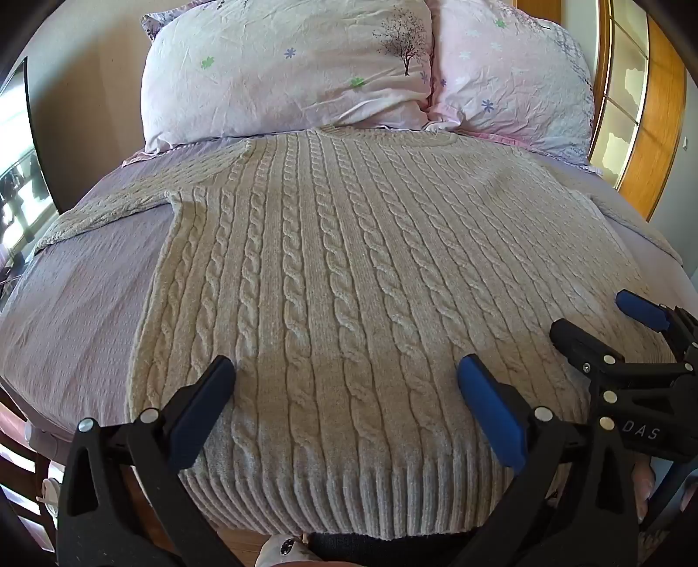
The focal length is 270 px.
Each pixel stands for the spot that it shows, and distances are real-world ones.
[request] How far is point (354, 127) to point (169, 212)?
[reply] About 297 mm.
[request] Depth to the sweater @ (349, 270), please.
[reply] About 150 mm.
